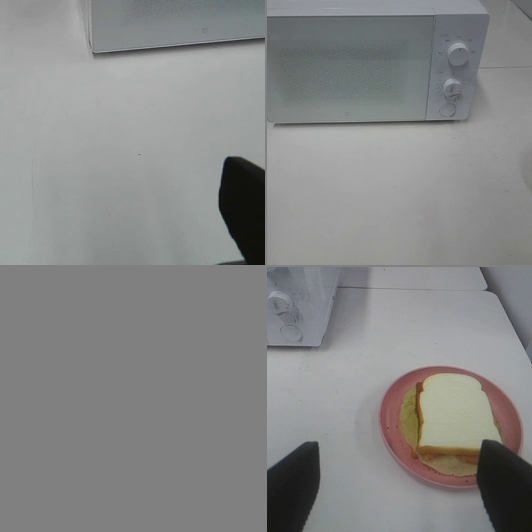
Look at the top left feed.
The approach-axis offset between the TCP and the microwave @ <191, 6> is 411 mm.
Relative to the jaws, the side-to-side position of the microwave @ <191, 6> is 155 mm right.
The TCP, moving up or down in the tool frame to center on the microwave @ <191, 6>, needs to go 48 mm up.
